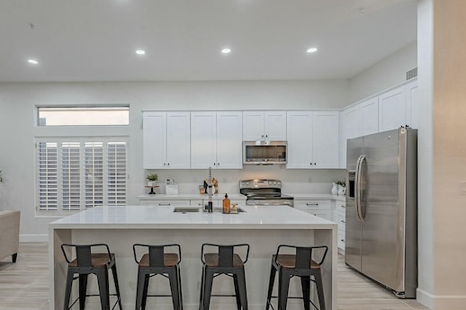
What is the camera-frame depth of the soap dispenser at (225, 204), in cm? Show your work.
Edge pixels: (226, 193), (226, 213)
True size parallel to the image plane ≈ 20.4 cm
Size in the image = 213 - 193 = 20 px
Focal length ≈ 310 px
Distance = focal length * true size / size in the image = 310 * 20.4 / 20 = 316.2 cm
